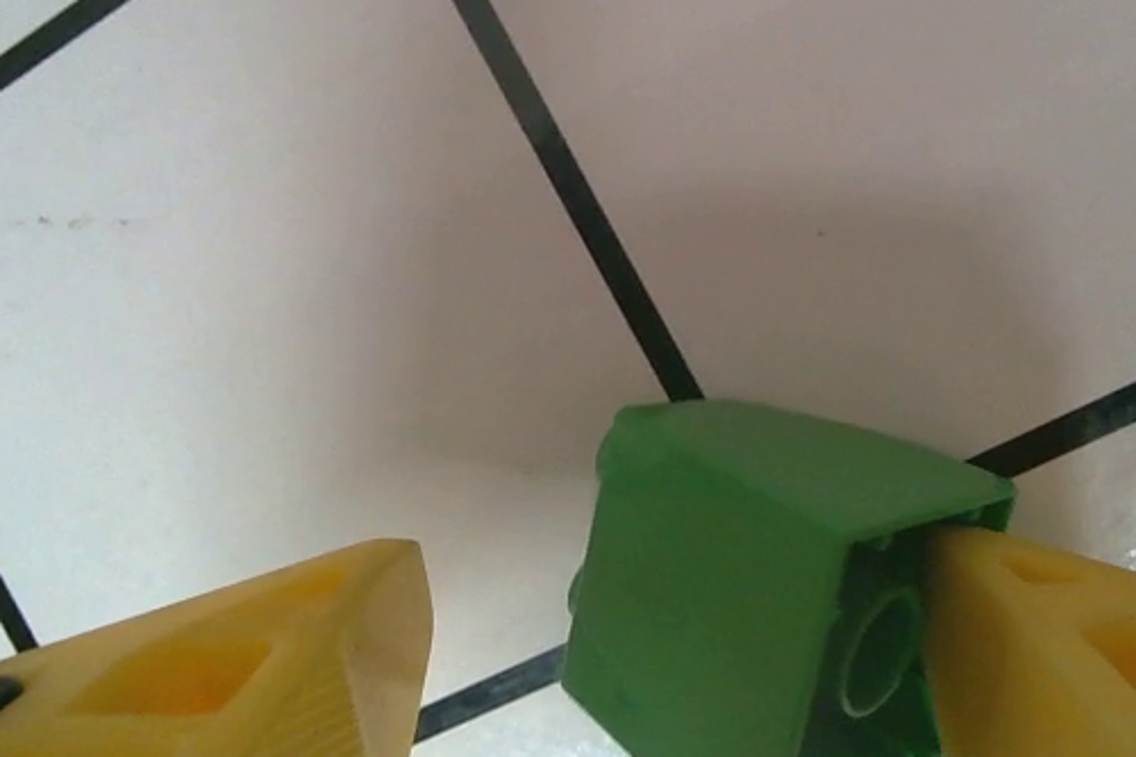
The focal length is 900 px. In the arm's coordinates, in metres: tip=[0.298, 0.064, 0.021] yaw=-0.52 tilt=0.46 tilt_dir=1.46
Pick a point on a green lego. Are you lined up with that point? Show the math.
Green lego: at (753, 653)
Going straight down, the gripper lands at: (668, 582)
Error right in the image ≈ 0.010 m
Error up in the image ≈ 0.002 m
Image right, in the arm's axes = (cos(yaw), sin(yaw)) = (cos(-0.52), sin(-0.52)) = (0.868, -0.497)
Image up, in the arm's axes = (-sin(yaw), cos(yaw)) = (0.497, 0.868)
Move = error right × image right + error up × image up = 0.010 × (0.868, -0.497) + 0.002 × (0.497, 0.868) = (0.010, -0.003) m
New position = tip + move = (0.298, 0.064) + (0.010, -0.003) = (0.308, 0.061) m
Distance to move = √(0.010² + (-0.003)²) = 0.010 m
Lined up (within 0.02 m)? 0.010 < 0.02, so yes
